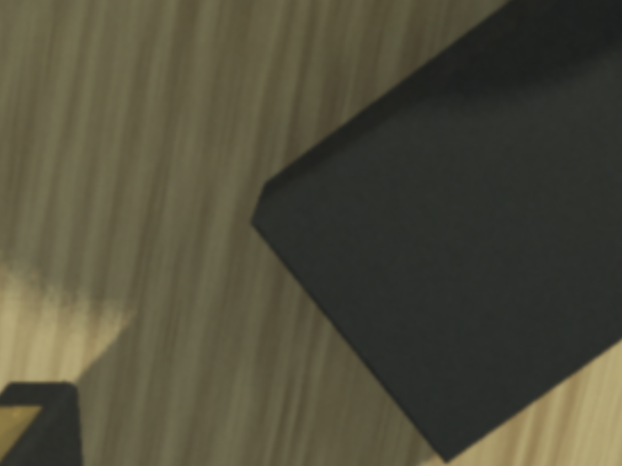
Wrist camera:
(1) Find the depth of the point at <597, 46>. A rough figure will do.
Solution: approximately 10 centimeters
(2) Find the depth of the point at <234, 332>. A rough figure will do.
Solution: approximately 14 centimeters
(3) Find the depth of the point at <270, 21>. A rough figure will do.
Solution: approximately 12 centimeters
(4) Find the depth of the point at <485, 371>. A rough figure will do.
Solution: approximately 11 centimeters
